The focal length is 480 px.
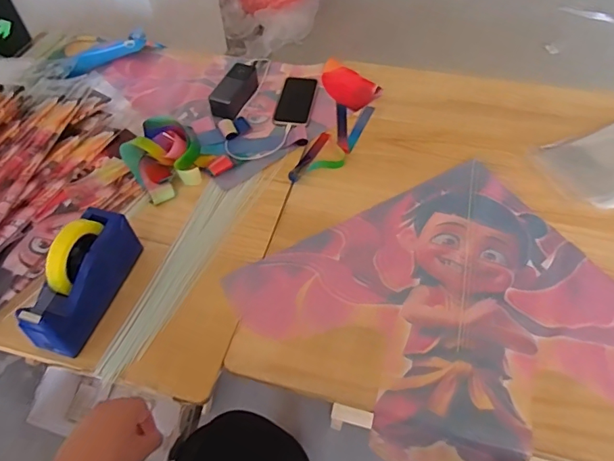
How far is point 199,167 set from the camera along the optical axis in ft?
2.885

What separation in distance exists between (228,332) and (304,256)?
0.173 meters

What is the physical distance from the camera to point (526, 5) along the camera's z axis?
2107mm

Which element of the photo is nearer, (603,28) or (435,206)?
(435,206)

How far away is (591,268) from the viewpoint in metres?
0.758

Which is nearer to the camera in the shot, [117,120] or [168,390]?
[168,390]

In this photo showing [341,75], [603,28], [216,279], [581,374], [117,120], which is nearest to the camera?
[581,374]

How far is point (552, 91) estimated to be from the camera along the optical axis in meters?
0.967

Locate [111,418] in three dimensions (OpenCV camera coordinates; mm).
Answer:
(-214, 205, 526)

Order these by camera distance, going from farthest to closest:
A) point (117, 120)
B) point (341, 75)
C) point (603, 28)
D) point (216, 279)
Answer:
point (603, 28), point (341, 75), point (117, 120), point (216, 279)

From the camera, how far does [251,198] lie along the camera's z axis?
33.88 inches

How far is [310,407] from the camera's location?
1.110 metres

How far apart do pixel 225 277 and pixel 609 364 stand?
0.562 meters

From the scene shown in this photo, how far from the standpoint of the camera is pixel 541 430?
62.2 cm

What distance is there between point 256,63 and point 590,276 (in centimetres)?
78.7

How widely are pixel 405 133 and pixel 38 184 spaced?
683 millimetres

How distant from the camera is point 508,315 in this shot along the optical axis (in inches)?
27.90

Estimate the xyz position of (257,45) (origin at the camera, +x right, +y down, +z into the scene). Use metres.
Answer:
(-0.210, -0.780, 2.003)

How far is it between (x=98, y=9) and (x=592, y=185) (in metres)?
1.285

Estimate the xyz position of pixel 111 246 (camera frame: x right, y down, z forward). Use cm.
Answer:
(-29.4, 2.3, 71.9)

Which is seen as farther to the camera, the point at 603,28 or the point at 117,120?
the point at 603,28

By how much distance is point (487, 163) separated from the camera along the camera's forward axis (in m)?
0.903

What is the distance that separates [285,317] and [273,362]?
71 millimetres
